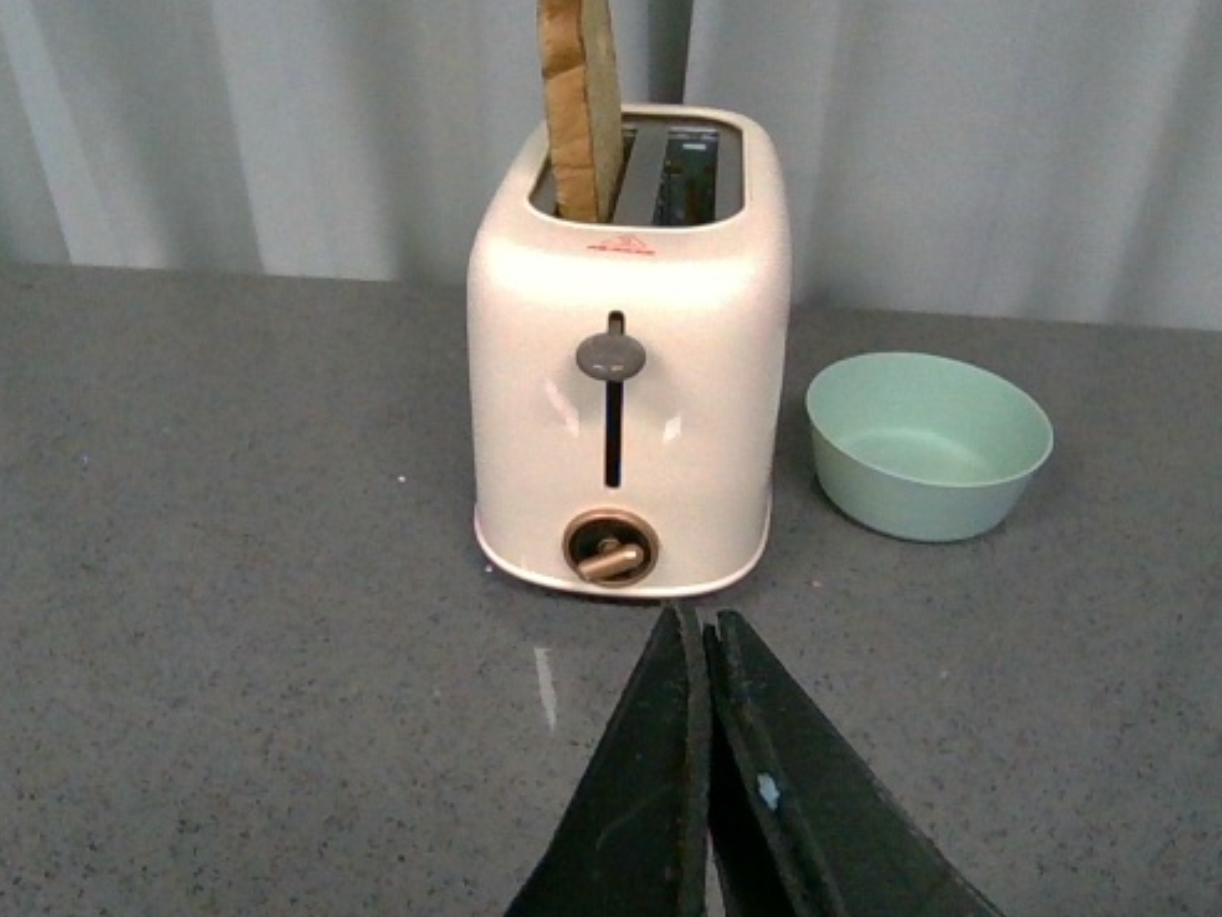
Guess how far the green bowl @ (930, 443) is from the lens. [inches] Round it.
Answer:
Estimated at 22 inches.
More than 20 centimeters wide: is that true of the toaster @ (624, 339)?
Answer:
no
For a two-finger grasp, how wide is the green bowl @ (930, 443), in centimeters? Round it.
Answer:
Something like 12 centimeters.
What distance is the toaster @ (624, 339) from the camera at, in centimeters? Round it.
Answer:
The depth is 34 centimeters.
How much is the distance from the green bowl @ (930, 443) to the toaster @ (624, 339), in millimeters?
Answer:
Close to 271 millimeters.
